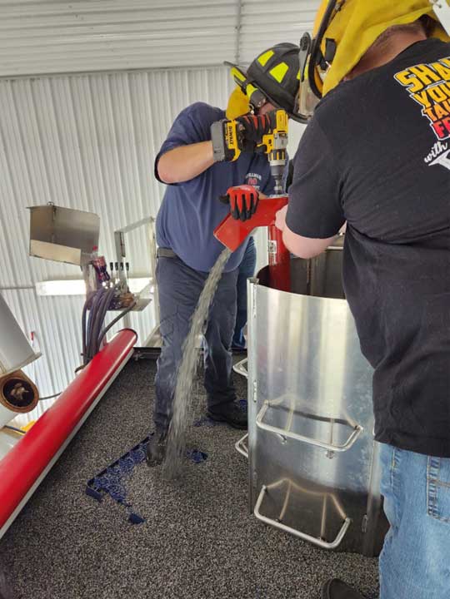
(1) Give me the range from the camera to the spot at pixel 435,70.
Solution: Approximately 0.96 meters.
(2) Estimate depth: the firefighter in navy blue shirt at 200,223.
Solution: Approximately 1.95 meters.
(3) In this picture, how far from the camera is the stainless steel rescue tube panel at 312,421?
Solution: Approximately 1.44 meters.
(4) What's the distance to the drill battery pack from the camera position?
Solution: Approximately 1.64 meters.
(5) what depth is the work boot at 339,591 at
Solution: Approximately 1.44 meters.
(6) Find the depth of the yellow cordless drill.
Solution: Approximately 1.69 meters.
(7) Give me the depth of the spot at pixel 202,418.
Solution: Approximately 2.25 meters.
